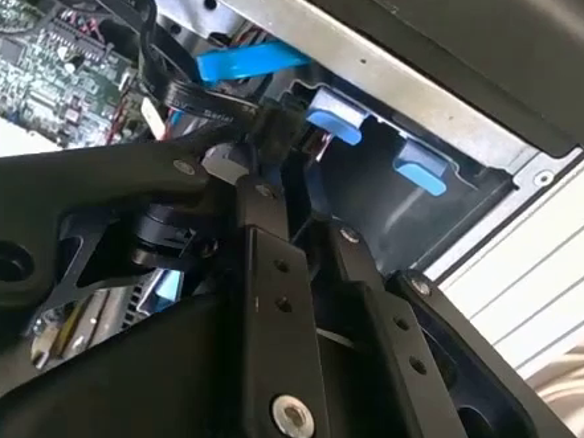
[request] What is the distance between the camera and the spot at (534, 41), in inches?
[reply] Estimated at 4.9 in.
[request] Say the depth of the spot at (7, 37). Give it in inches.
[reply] Maybe 10.5 in.
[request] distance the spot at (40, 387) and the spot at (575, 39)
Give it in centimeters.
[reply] My estimate is 13.2 cm.
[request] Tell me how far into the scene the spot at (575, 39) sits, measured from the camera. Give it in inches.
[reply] That's 4.9 in.
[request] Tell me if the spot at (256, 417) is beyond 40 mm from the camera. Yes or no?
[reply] Yes
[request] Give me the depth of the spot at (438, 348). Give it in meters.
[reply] The camera is 0.113 m from the spot at (438, 348).
